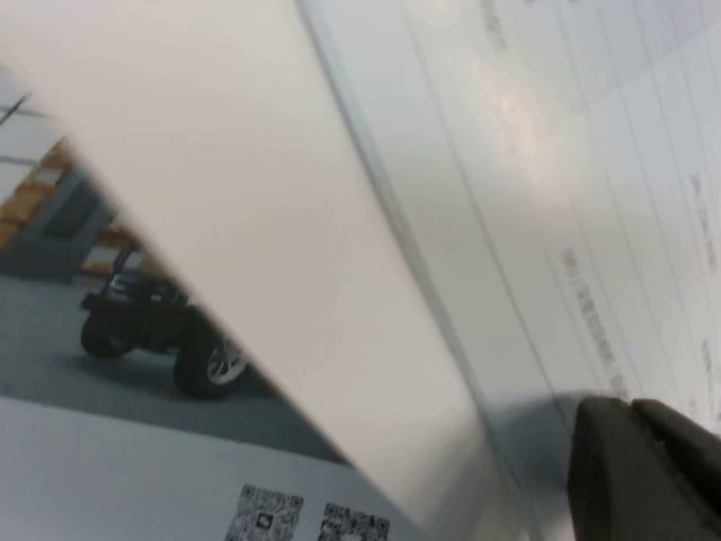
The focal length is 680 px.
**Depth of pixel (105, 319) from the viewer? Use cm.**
27 cm

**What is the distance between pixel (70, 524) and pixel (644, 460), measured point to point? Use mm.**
187 mm

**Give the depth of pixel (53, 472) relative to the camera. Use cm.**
23 cm

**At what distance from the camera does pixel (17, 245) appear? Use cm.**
30 cm

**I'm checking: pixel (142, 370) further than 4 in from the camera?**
Yes

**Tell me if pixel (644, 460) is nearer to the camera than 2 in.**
No

